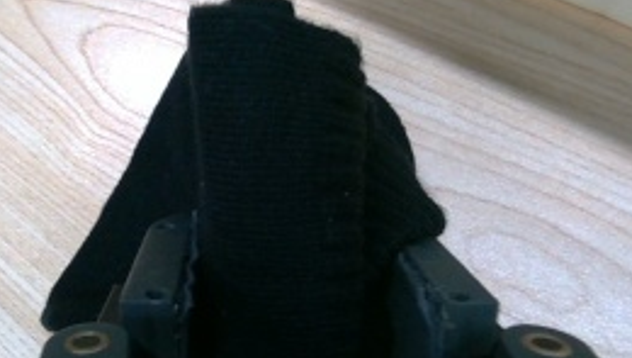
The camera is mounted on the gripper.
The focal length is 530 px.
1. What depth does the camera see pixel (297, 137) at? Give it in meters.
around 0.075 metres
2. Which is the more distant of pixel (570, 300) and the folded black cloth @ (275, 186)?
pixel (570, 300)
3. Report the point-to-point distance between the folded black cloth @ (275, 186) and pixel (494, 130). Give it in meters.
around 0.070 metres
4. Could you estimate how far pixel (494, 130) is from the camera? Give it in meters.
around 0.127 metres
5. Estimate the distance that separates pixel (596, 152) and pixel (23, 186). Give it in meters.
around 0.142 metres
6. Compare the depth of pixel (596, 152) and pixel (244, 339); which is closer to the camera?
pixel (244, 339)
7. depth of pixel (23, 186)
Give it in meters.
around 0.138 metres
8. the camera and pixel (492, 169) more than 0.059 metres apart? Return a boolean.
true
